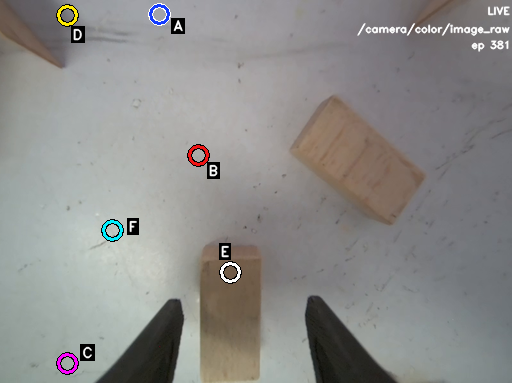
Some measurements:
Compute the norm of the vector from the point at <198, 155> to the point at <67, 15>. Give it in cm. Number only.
8.4
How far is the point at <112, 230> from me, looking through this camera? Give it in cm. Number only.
10.5
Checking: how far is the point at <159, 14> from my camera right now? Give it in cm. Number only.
9.9
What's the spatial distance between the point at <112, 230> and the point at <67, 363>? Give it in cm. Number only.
7.2
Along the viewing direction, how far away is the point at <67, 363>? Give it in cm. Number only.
10.9
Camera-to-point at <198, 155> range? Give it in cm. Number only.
10.8
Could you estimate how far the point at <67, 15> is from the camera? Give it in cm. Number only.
9.3
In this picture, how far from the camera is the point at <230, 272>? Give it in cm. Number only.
9.6
